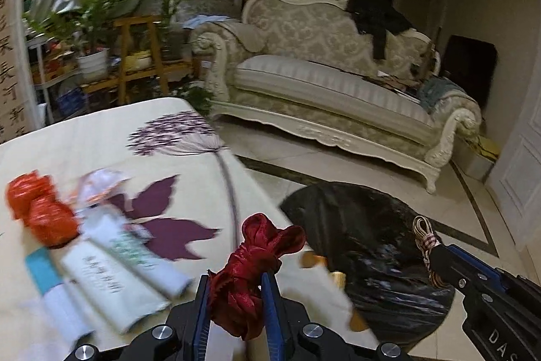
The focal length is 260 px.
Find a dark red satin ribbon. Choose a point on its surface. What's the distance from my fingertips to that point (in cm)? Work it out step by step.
Where the fingertips would meet: pixel (236, 286), depth ≈ 13.1 cm
Dark red satin ribbon: pixel (234, 303), depth ≈ 10.8 cm
Forward = object depth - fingertip depth = 10.8 - 13.1 = -2.3 cm
Right of the fingertips ≈ -0.1 cm
Down from the fingertips ≈ 0.2 cm
Distance = √(forward² + right² + down²) = √((-2.3)² + (-0.1)² + 0.2²) = 2.3 cm
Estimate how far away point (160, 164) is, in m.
0.25
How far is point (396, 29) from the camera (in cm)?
129.7
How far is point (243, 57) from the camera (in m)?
1.37
